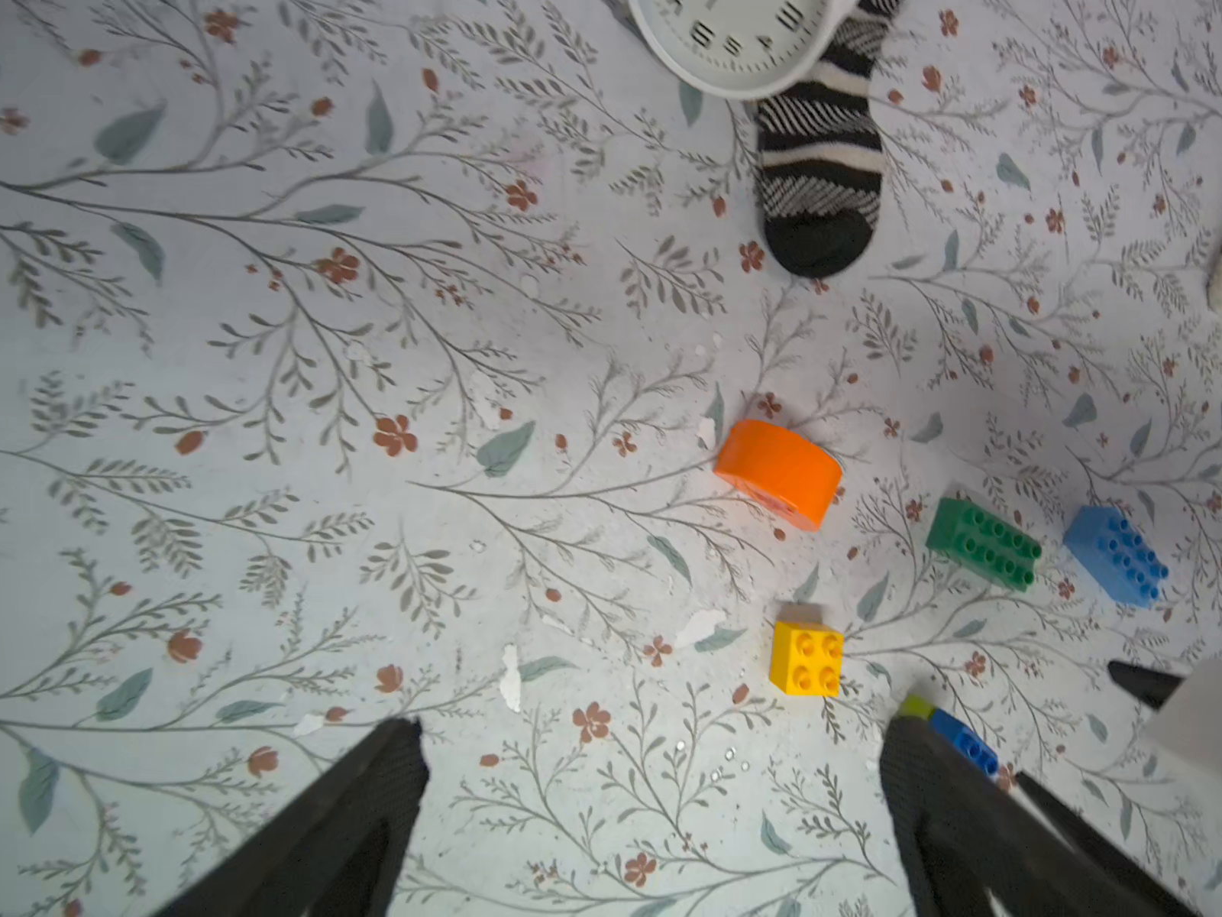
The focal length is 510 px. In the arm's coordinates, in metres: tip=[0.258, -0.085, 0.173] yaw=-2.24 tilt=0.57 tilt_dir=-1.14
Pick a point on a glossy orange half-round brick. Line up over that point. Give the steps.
Glossy orange half-round brick: at (778, 471)
Going straight down, the gripper lands at: (573, 572)
Error right in the picture ≈ 0.098 m
Error up in the picture ≈ 0.047 m
Picture right, in the arm's axes = (cos(yaw), sin(yaw)) = (cos(-2.24), sin(-2.24)) = (-0.620, -0.784)
Picture up, in the arm's axes = (-sin(yaw), cos(yaw)) = (0.784, -0.620)
Move = error right × picture right + error up × picture up = 0.098 × (-0.620, -0.784) + 0.047 × (0.784, -0.620) = (-0.024, -0.106) m
New position = tip + move = (0.258, -0.085) + (-0.024, -0.106) = (0.234, -0.191) m
Length of the move = √((-0.024)² + (-0.106)²) = 0.109 m
Lined up already (within 0.02 m)? 0.109 ≥ 0.02, so no
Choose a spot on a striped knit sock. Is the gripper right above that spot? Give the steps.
Striped knit sock: at (821, 159)
Going straight down, the gripper lands at: (573, 572)
Error right in the picture ≈ 0.136 m
Error up in the picture ≈ 0.211 m
Picture right, in the arm's axes = (cos(yaw), sin(yaw)) = (cos(-2.24), sin(-2.24)) = (-0.620, -0.784)
Picture up, in the arm's axes = (-sin(yaw), cos(yaw)) = (0.784, -0.620)
Move = error right × picture right + error up × picture up = 0.136 × (-0.620, -0.784) + 0.211 × (0.784, -0.620) = (0.081, -0.237) m
New position = tip + move = (0.258, -0.085) + (0.081, -0.237) = (0.339, -0.322) m
Length of the move = √(0.081² + (-0.237)²) = 0.250 m
Lined up (within 0.02 m)? 0.250 ≥ 0.02, so no
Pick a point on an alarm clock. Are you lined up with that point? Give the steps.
Alarm clock: at (728, 40)
Going straight down, the gripper lands at: (573, 572)
Error right in the picture ≈ 0.072 m
Error up in the picture ≈ 0.246 m
Picture right, in the arm's axes = (cos(yaw), sin(yaw)) = (cos(-2.24), sin(-2.24)) = (-0.620, -0.784)
Picture up, in the arm's axes = (-sin(yaw), cos(yaw)) = (0.784, -0.620)
Move = error right × picture right + error up × picture up = 0.072 × (-0.620, -0.784) + 0.246 × (0.784, -0.620) = (0.148, -0.209) m
New position = tip + move = (0.258, -0.085) + (0.148, -0.209) = (0.406, -0.294) m
Length of the move = √(0.148² + (-0.209)²) = 0.256 m
Lined up (within 0.02 m)? 0.256 ≥ 0.02, so no
